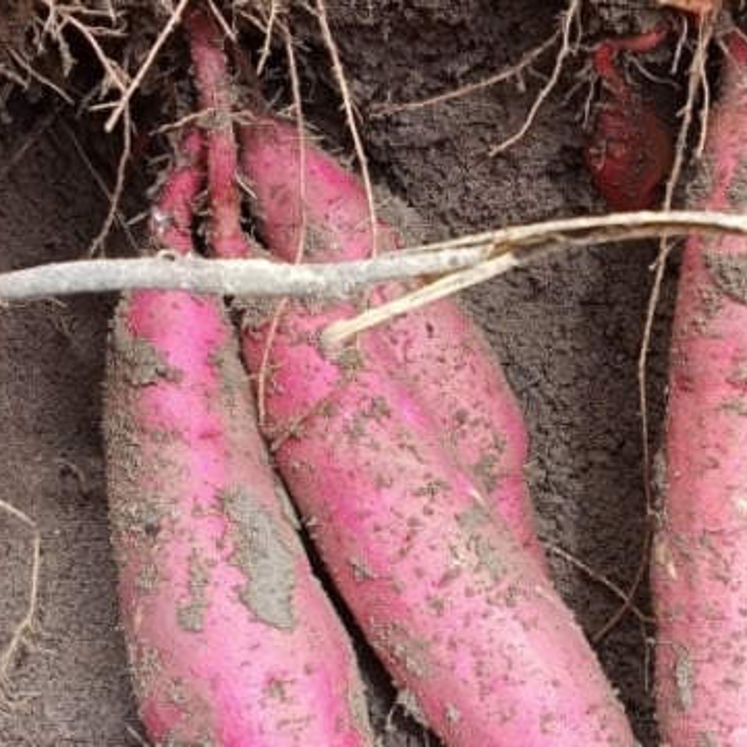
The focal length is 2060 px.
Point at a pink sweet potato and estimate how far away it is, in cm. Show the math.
Pixel: (413, 337)
Edges: (252, 125), (542, 565)
Size in pixels = sqrt((542 - 252)^2 + (565 - 125)^2) = 527 px
Real size: about 14.5 cm
Distance from the camera = focal length * real size / size in pixels = 2060 * 14.5 / 527 = 56.7 cm
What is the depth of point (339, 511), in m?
0.544
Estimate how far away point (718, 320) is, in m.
0.539
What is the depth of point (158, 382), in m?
0.541
